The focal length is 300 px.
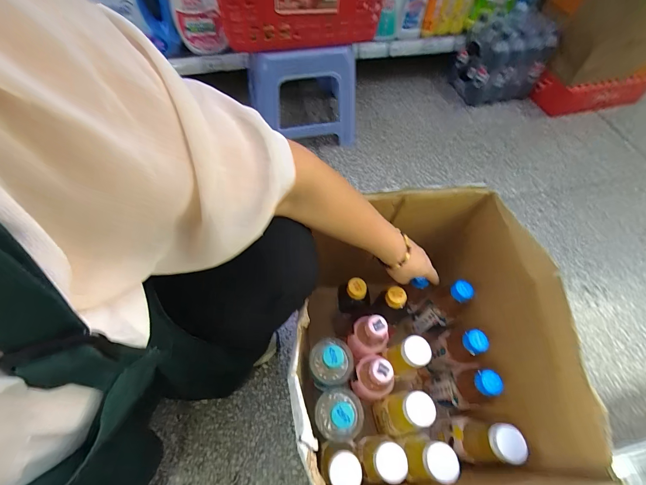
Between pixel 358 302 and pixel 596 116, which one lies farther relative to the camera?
pixel 596 116

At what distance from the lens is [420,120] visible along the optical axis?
3.460ft

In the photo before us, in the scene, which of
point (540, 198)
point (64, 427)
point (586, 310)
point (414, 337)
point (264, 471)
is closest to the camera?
point (64, 427)

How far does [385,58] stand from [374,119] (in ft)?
0.892

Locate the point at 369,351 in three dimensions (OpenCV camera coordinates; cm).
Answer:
(7.4, 17.4, 48.2)

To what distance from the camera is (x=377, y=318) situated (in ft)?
1.478

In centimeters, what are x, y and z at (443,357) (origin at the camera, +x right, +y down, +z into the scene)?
(20.5, 19.5, 51.8)

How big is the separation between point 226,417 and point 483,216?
58.1 centimetres

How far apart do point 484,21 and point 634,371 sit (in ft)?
3.802

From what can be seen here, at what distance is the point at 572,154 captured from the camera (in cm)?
102.1

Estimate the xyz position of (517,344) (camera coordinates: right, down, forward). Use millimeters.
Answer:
(303, 158, 471)

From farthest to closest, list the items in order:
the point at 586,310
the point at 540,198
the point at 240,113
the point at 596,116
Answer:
the point at 596,116 → the point at 540,198 → the point at 586,310 → the point at 240,113

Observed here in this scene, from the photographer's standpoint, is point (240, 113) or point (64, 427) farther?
point (240, 113)

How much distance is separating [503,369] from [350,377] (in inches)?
9.80

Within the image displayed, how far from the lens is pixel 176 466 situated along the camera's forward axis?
53.6 centimetres

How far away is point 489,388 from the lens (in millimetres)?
425

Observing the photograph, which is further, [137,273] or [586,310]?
[586,310]

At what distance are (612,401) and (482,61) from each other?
3.652 feet

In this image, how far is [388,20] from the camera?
115.3cm

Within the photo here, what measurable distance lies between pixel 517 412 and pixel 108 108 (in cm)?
59.1

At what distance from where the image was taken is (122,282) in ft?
0.596

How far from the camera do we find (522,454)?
1.277ft

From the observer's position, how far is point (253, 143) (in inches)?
8.59
